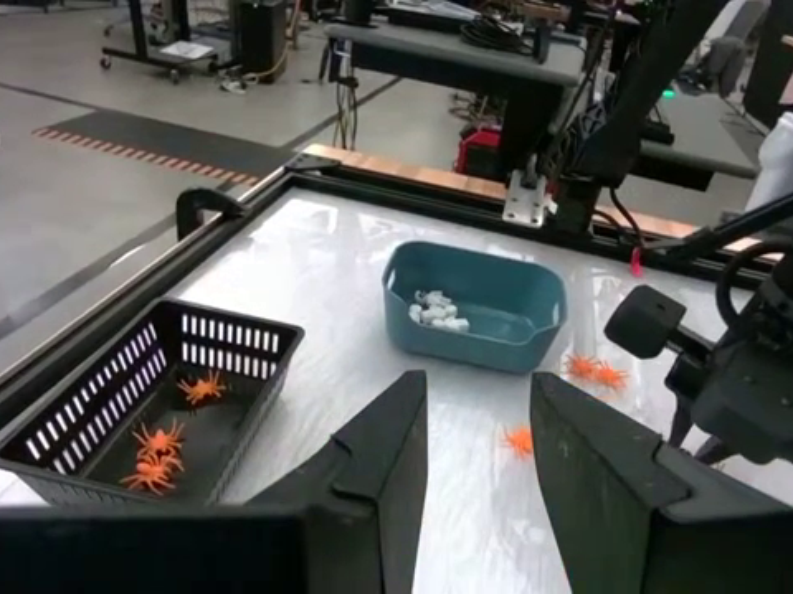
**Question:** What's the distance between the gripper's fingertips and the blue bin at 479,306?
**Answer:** Roughly 41.3 centimetres.

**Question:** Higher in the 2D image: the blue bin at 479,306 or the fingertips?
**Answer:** The blue bin at 479,306.

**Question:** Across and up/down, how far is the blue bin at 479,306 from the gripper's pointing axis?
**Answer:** Right 3.4 centimetres, then down 12.6 centimetres.

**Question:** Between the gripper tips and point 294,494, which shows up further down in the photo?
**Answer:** Point 294,494.

